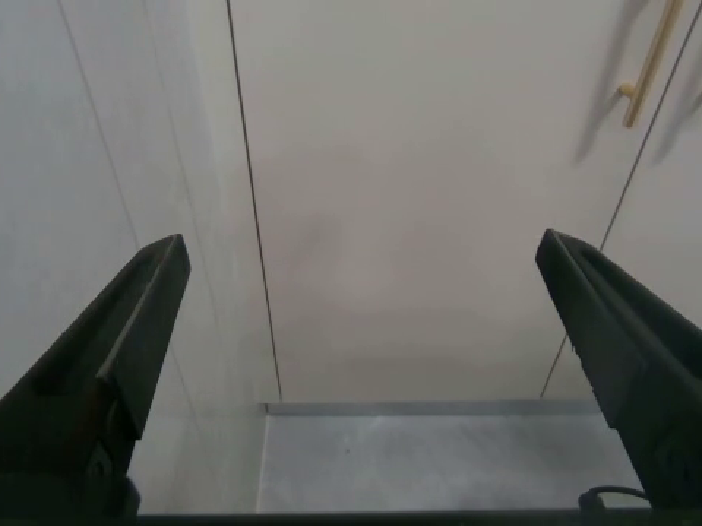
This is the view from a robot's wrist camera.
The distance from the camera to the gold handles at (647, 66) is 41.6 cm.
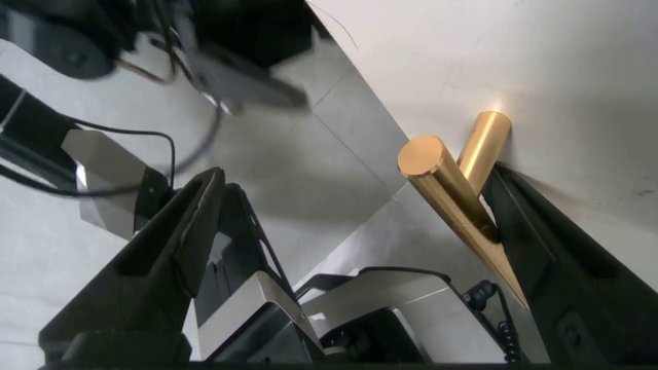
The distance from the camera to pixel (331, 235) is 95.3 cm.
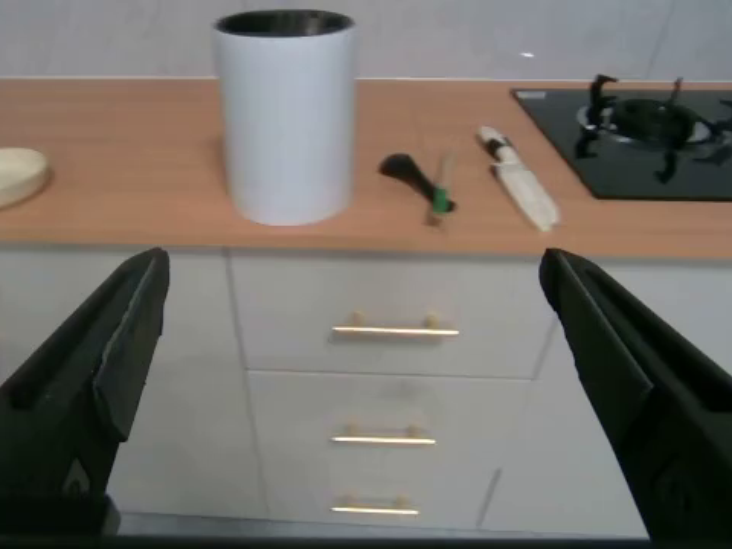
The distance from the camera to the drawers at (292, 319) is 59.5 cm.
